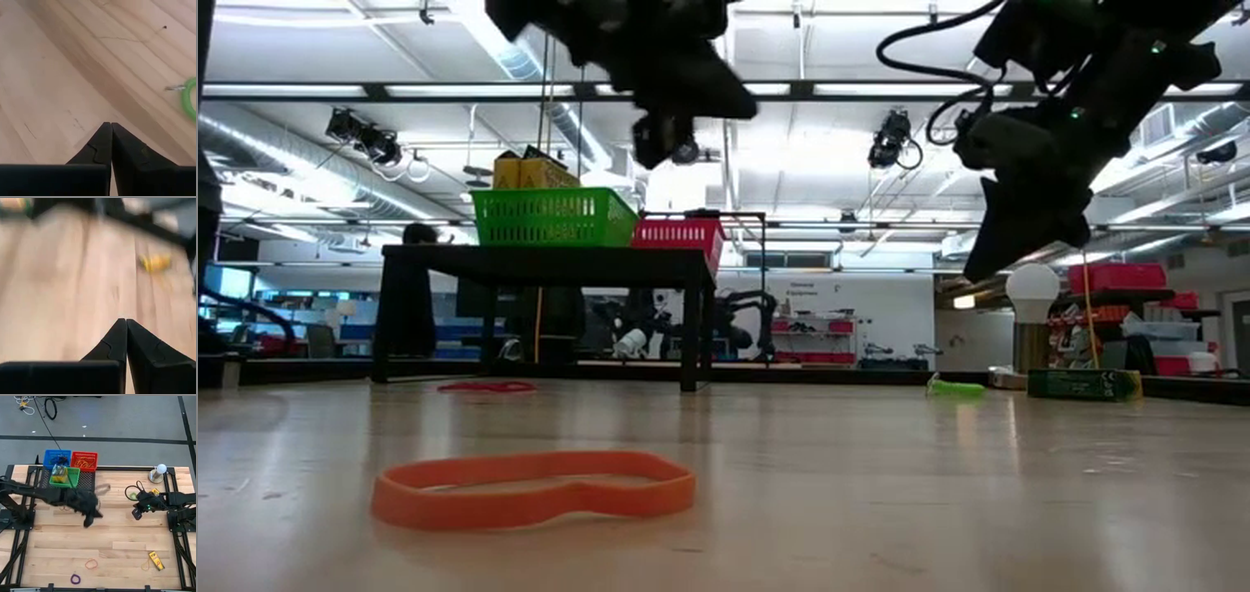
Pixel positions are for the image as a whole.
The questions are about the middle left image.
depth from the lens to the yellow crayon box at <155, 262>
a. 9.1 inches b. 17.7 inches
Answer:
b.
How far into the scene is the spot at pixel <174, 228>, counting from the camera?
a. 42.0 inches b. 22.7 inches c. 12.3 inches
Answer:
b.
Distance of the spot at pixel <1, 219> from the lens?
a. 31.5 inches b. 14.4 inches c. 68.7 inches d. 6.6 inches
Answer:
b.
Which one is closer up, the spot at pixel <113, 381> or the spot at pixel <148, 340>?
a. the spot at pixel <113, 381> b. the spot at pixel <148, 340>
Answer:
a.
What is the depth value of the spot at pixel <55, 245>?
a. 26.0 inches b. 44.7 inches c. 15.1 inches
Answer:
c.
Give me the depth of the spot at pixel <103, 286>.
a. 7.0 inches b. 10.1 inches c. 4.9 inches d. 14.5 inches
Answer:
d.
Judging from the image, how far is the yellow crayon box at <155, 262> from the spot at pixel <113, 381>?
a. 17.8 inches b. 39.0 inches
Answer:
a.
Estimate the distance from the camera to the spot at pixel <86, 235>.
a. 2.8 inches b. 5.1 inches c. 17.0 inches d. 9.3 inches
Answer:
c.
